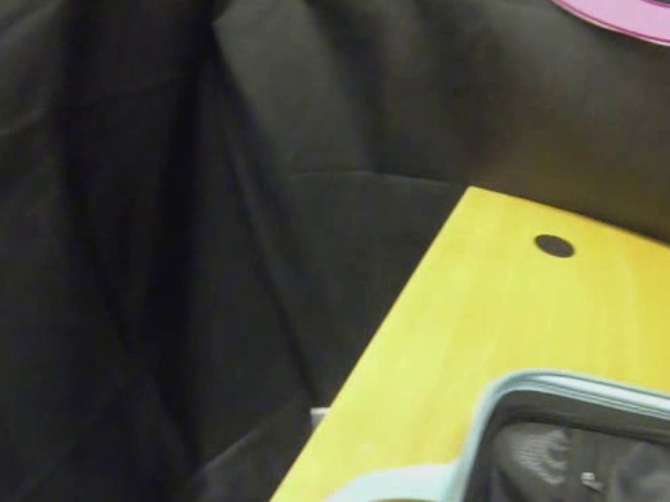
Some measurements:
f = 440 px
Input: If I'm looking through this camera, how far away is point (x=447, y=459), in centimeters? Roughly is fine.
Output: Roughly 23 cm
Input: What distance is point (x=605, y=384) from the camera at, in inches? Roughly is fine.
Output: Roughly 8 in
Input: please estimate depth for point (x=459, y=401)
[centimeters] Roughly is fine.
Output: Roughly 27 cm
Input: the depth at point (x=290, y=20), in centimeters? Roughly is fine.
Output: Roughly 53 cm
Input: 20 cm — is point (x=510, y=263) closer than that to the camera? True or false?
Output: False
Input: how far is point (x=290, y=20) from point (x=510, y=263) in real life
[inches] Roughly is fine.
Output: Roughly 19 in
